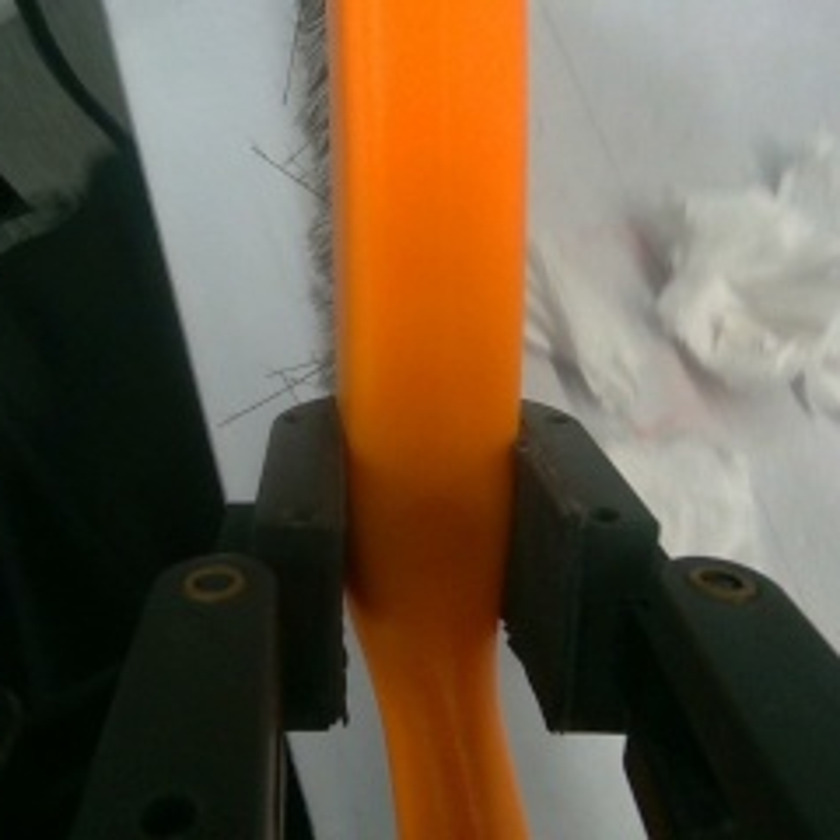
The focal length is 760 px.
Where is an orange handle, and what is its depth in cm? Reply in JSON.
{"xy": [428, 54], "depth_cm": 8.4}
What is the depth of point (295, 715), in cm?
7.9
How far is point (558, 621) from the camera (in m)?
0.078
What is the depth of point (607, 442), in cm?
15.6
